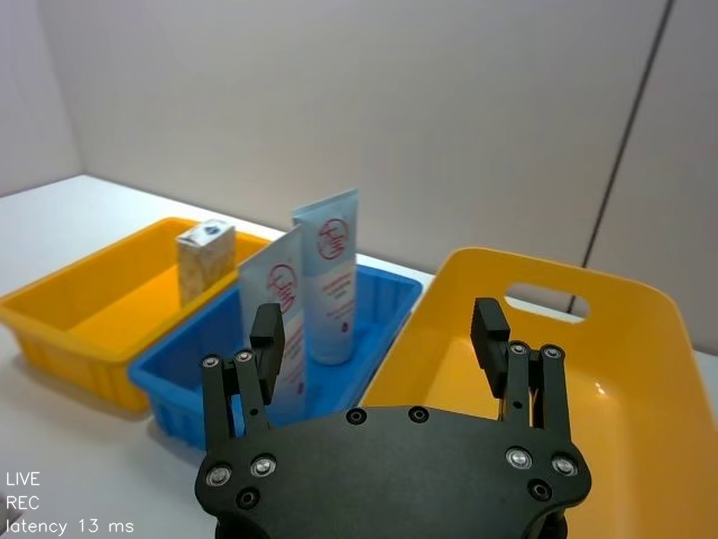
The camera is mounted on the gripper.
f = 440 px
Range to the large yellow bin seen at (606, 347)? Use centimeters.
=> About 42 cm from the camera.
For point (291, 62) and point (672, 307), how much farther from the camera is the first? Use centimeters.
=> Around 20 cm deeper.
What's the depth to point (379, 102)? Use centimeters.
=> About 52 cm from the camera.
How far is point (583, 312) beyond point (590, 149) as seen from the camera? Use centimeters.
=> Around 8 cm, I think.
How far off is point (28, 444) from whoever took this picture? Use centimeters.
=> It's 37 cm away.
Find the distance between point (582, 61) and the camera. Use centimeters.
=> Approximately 40 cm.
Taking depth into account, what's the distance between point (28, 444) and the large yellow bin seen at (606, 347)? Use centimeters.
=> roughly 53 cm
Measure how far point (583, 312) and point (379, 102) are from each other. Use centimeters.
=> It's about 34 cm.
